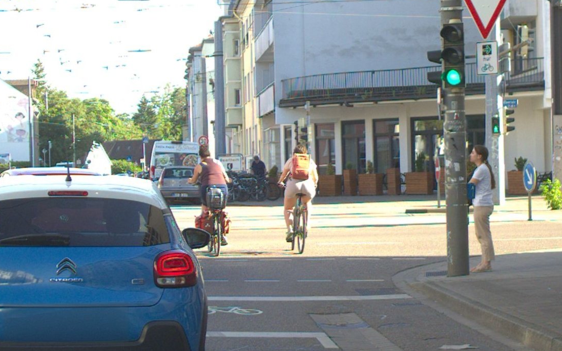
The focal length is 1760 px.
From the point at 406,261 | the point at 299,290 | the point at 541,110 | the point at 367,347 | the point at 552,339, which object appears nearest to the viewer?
the point at 552,339

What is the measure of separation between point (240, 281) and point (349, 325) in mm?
5152

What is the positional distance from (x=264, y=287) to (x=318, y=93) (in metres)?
51.2

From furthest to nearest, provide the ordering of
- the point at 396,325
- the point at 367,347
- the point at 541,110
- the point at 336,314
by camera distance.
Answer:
the point at 541,110 > the point at 336,314 > the point at 396,325 > the point at 367,347

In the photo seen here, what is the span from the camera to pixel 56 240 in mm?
11676

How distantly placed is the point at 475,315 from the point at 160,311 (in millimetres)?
8313

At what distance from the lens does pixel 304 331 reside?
1677 centimetres

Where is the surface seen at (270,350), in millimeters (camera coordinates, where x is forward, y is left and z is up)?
(14900, 89, -1481)

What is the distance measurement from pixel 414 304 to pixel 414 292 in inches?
70.5

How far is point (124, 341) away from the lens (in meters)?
9.98

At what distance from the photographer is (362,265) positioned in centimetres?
2542

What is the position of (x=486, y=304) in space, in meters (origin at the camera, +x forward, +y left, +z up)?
(17.64, -2.06, -1.28)

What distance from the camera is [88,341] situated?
9950 mm

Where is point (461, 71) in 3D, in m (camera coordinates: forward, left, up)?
(73.03, -7.48, 4.27)

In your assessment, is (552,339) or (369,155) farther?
(369,155)

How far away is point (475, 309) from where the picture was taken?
59.0ft

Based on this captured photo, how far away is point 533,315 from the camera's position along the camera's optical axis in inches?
634

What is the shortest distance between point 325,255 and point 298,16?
1798 inches

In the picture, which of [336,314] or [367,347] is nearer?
[367,347]

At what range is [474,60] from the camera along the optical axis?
73.1 m

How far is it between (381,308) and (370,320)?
3.33ft

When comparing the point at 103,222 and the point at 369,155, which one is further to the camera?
the point at 369,155

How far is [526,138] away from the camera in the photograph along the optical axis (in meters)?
66.4
